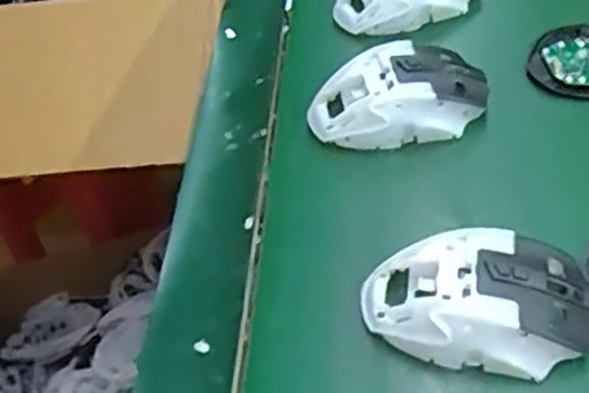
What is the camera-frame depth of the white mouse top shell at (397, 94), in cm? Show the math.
Opposite edges: (306, 111), (487, 81)
True size parallel to the image plane ~ 12.1 cm
Size in pixels = sqrt((487 - 306)**2 + (111 - 81)**2) = 183 px
Focal length ~ 740 px
Distance = focal length * true size / size in pixels = 740 * 12.1 / 183 = 48.9 cm
